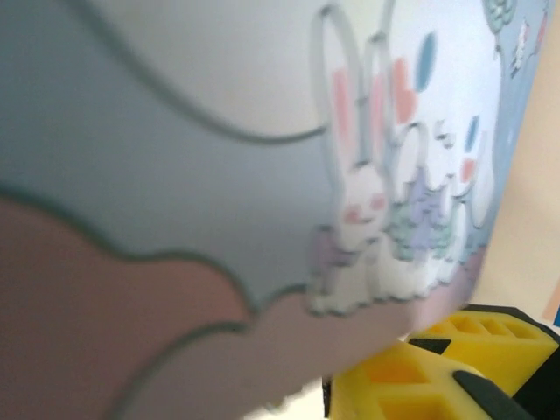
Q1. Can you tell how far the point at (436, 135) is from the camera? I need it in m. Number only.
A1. 0.067

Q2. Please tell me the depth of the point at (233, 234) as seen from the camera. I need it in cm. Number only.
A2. 4.5

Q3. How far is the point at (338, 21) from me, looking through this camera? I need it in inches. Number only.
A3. 1.8

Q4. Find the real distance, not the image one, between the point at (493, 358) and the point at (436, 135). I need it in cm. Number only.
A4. 10.9

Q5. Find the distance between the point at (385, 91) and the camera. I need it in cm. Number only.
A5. 5.5

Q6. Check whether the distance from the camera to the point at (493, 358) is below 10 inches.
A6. Yes.

